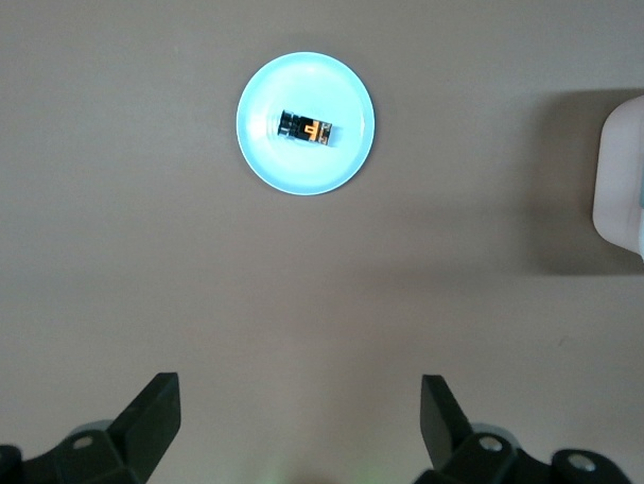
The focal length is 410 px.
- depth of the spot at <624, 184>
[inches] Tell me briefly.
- Roughly 19.2in.
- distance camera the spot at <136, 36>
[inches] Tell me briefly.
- About 21.7in from the camera.
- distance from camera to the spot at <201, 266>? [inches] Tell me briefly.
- I'd say 24.0in.
